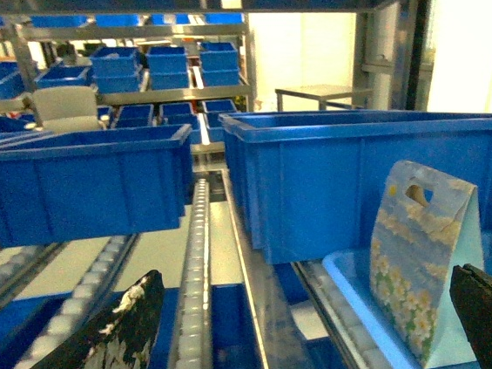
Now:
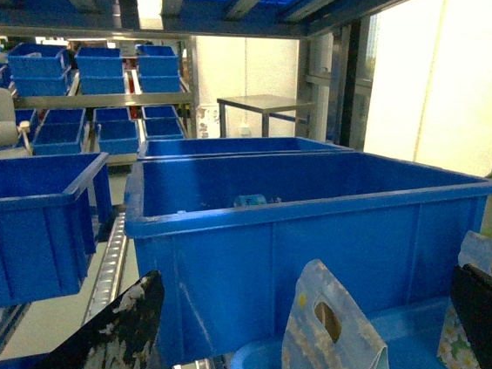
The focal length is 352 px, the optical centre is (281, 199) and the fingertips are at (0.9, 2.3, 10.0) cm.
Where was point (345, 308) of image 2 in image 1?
[435, 178]
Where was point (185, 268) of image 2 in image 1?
[288, 175]
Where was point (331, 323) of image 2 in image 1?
[421, 196]
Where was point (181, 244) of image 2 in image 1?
[286, 152]
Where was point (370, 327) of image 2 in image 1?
[460, 181]
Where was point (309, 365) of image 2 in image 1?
[400, 239]
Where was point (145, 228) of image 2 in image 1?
[258, 134]
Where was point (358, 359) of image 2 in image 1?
[450, 205]
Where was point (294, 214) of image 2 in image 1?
[380, 131]
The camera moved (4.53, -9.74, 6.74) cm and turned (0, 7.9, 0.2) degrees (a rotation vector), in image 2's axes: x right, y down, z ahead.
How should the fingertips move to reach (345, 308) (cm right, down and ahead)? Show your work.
Match in image 1: (435, 178)
Lens distortion: small
Without the rotation = (435, 178) rotated by (0, -7.9, -0.2) degrees = (380, 179)
Disparity in y = 179 - 308 = -129 px
Pixels from centre = 179 - 199 = -20 px
Depth = (focal length * move down - pixels from centre * move ahead) / disparity = (352 * (-9.74) - (-20) * 6.74) / (-129) = (-3428.48 - (-134.8)) / (-129) = -3293.68 / (-129) = 25.5 cm
Right of the camera = (x - centre x) * depth / focal length = (345 - 281) * 25.5 / 352 = 4.6 cm
Down from the camera = (y - centre y) * depth / focal length = (308 - 199) * 25.5 / 352 = 7.9 cm
From the fingertips = (right, down, depth) - fingertips = (4.6, 7.9, 25.5) - (0.9, 2.3, 10.0) = (3.7, 5.6, 15.5) cm
Between the fingers? no
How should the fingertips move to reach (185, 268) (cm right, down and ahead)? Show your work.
Match in image 1: (288, 175)
Lens distortion: small
Without the rotation = (288, 175) rotated by (0, -7.9, -0.2) degrees = (239, 175)
Disparity in y = 175 - 268 = -93 px
Pixels from centre = 175 - 199 = -24 px
Depth = (focal length * move down - pixels from centre * move ahead) / disparity = (352 * (-9.74) - (-24) * 6.74) / (-93) = (-3428.48 - (-161.76)) / (-93) = -3266.72 / (-93) = 35.1 cm
Right of the camera = (x - centre x) * depth / focal length = (185 - 281) * 35.1 / 352 = -9.6 cm
Down from the camera = (y - centre y) * depth / focal length = (268 - 199) * 35.1 / 352 = 6.9 cm
From the fingertips = (right, down, depth) - fingertips = (-9.6, 6.9, 35.1) - (0.9, 2.3, 10.0) = (-10.5, 4.6, 25.1) cm
Between the fingers? no
